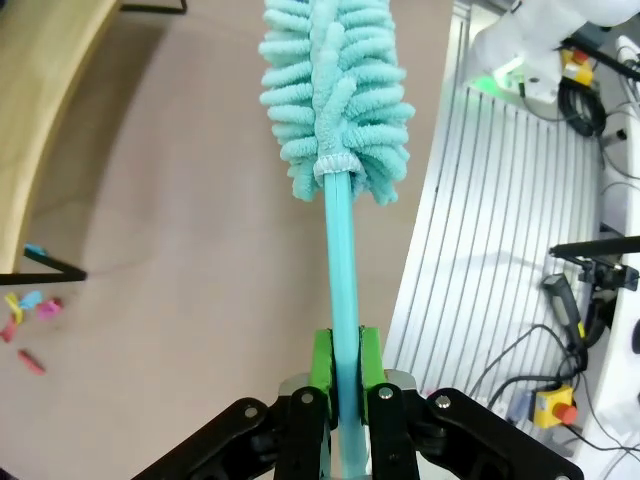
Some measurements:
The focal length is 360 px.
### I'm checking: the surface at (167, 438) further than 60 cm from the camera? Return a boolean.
false

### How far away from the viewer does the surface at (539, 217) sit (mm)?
Somewhere near 647 mm.

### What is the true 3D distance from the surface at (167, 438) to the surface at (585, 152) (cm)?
98.5 cm

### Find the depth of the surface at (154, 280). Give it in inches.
Its depth is about 16.2 in.

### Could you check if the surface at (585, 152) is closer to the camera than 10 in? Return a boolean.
false

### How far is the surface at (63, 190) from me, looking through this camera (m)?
It's 0.399 m away.

